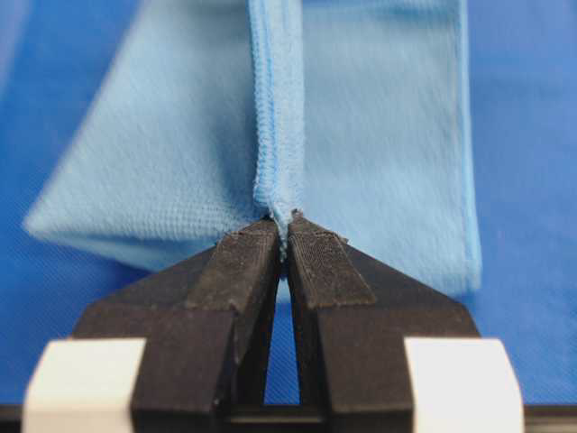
If I'm looking through this camera, how far away is the spot at (203,315)?
=> 0.087 metres
If I'm looking through this camera, how far away is the spot at (122,339)?
=> 0.080 metres
If I'm looking through this camera, how far away is the spot at (103,20)?
=> 0.257 metres
If I'm looking through this camera, how far away is the spot at (537,299)?
=> 0.194 metres
